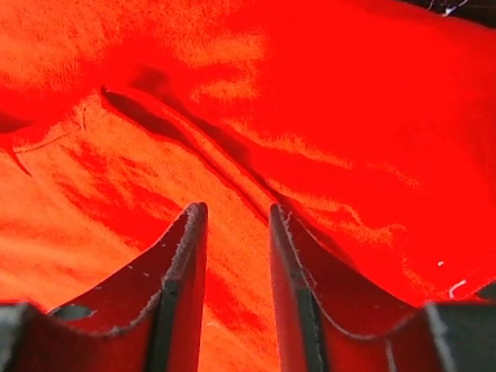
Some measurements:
The cloth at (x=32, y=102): how far in front of the fingers, along the direction the hand points? In centimeters, please. Tell me briefly. -> Close to 8.3 cm.
For alignment with the cloth, would you move the gripper left or right? Tell me briefly. -> That's left.
